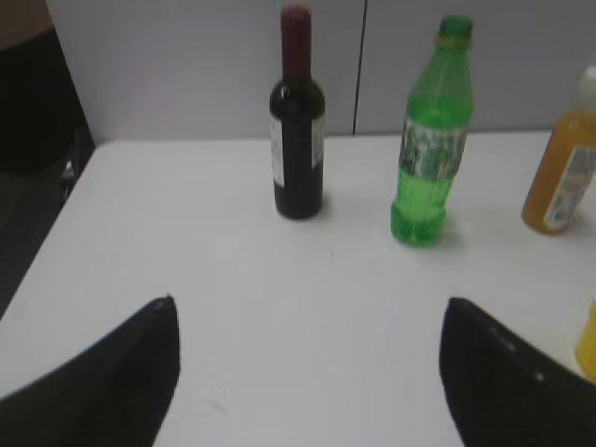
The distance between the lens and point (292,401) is 37 cm.
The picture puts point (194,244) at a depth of 50 cm.
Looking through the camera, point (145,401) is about 10 cm away.
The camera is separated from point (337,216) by 54 cm.
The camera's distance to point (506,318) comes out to 43 cm.
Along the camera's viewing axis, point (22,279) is 48 cm out.
